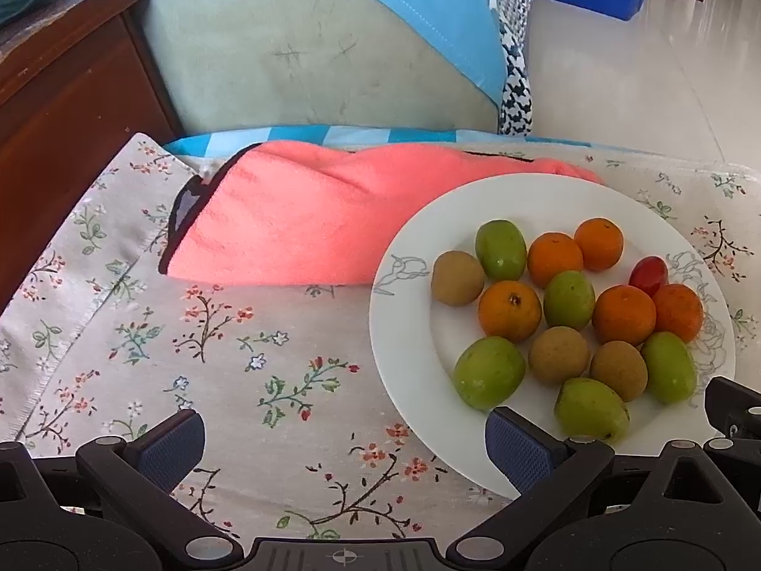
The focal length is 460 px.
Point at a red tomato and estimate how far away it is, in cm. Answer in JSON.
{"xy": [649, 275], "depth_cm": 21.3}
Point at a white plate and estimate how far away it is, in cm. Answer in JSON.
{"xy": [419, 337], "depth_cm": 22.9}
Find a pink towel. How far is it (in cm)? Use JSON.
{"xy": [288, 213], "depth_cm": 28.4}
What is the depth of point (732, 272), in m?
0.23
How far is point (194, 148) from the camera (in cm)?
39.8
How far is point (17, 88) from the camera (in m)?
0.24
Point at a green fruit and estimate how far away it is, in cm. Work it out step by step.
Position in the image: (488, 373)
Edge pixels: (462, 398), (514, 346)
Span in the image = √((514 − 462)² + (398 − 346)²) = 74 px
Actual span ≈ 3.3 cm
Distance from the camera = focal length × actual span ÷ span in the image = 460 × 3.3 ÷ 74 = 20.5 cm
